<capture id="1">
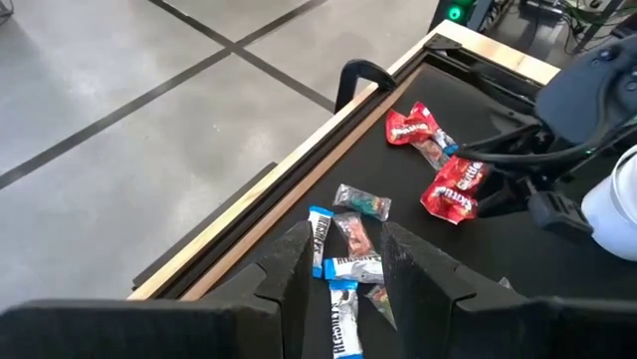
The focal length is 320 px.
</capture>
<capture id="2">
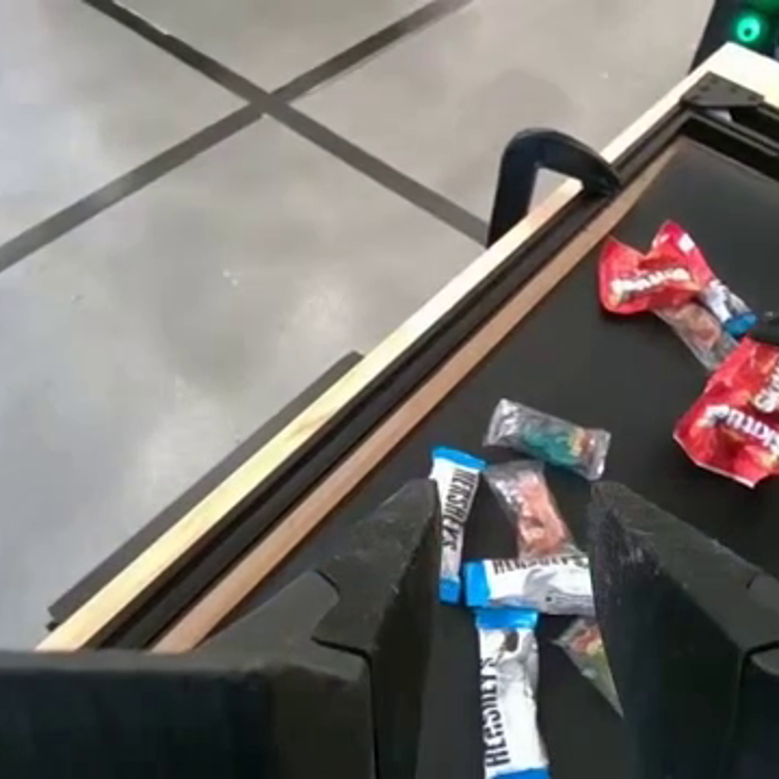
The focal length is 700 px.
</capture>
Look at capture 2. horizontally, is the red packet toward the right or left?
Right
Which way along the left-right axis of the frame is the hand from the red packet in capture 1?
Left
